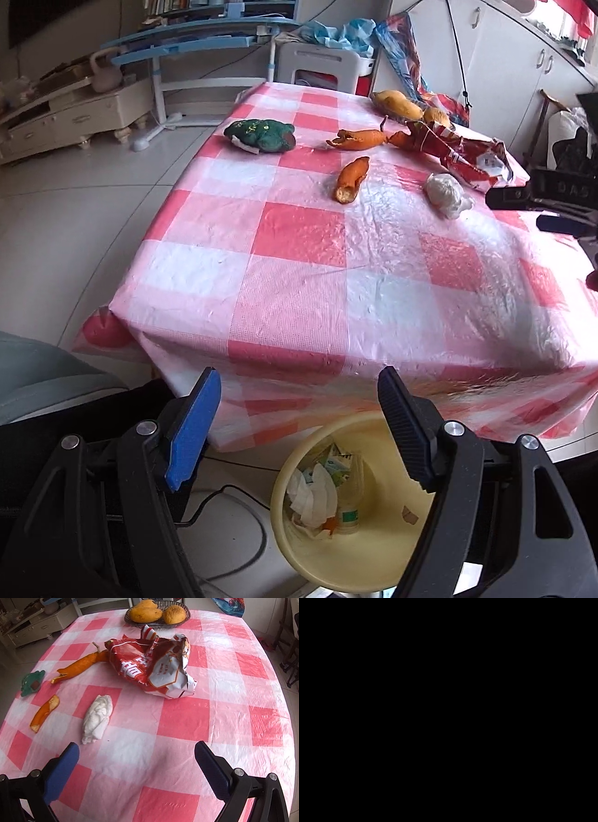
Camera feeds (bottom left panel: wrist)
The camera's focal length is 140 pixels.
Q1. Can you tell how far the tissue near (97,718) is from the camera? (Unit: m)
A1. The camera is 0.147 m from the tissue near (97,718).

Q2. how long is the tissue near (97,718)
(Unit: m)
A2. I make the tissue near (97,718) about 0.060 m.

